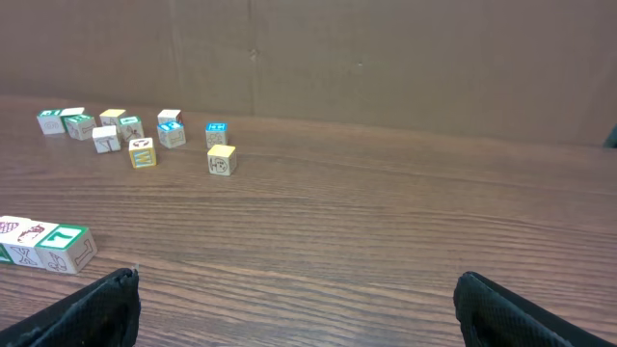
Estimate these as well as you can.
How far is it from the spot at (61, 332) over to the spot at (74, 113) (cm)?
Estimated: 56.6 cm.
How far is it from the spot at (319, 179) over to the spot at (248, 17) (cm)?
Estimated: 31.2 cm.
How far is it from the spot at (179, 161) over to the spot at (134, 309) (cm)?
Estimated: 39.2 cm.
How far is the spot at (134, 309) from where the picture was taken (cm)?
Looks like 9.3 cm.
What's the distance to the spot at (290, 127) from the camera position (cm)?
Roughly 57.4 cm from the viewpoint.
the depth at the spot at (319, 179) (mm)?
The spot at (319, 179) sits about 433 mm away.
